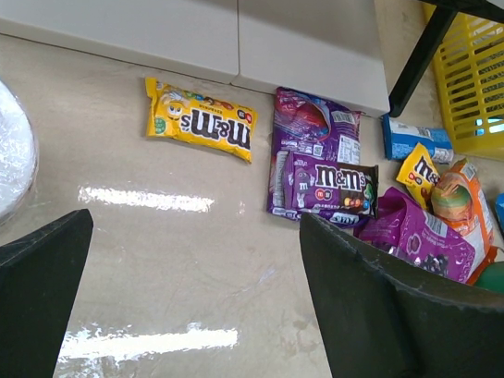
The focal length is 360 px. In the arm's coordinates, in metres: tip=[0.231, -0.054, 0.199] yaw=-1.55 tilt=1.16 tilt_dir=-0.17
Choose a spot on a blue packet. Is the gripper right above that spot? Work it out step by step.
Blue packet: pixel (402, 137)
Spot straight below the gripper: (112, 240)
Error right in the image ~ 0.372 m
Error up in the image ~ 0.145 m
Image right, in the arm's axes = (cos(yaw), sin(yaw)) = (cos(-1.55), sin(-1.55)) = (0.021, -1.000)
Image up, in the arm's axes = (-sin(yaw), cos(yaw)) = (1.000, 0.021)
Move = error right * image right + error up * image up = 0.372 * (0.021, -1.000) + 0.145 * (1.000, 0.021) = (0.153, -0.369) m
New position = tip + move = (0.231, -0.054) + (0.153, -0.369) = (0.384, -0.423) m
Distance to move = sqrt(0.153**2 + (-0.369)**2) = 0.399 m
Lined up (within 0.02 m)? 0.399 >= 0.02, so no
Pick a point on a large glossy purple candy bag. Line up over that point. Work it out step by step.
Large glossy purple candy bag: pixel (406, 230)
Spot straight below the gripper: (112, 240)
Error right in the image ~ 0.302 m
Error up in the image ~ 0.015 m
Image right, in the arm's axes = (cos(yaw), sin(yaw)) = (cos(-1.55), sin(-1.55)) = (0.021, -1.000)
Image up, in the arm's axes = (-sin(yaw), cos(yaw)) = (1.000, 0.021)
Move = error right * image right + error up * image up = 0.302 * (0.021, -1.000) + 0.015 * (1.000, 0.021) = (0.021, -0.302) m
New position = tip + move = (0.231, -0.054) + (0.021, -0.302) = (0.252, -0.356) m
Distance to move = sqrt(0.021**2 + (-0.302)**2) = 0.303 m
Lined up to begin with (within 0.02 m)? 0.303 >= 0.02, so no
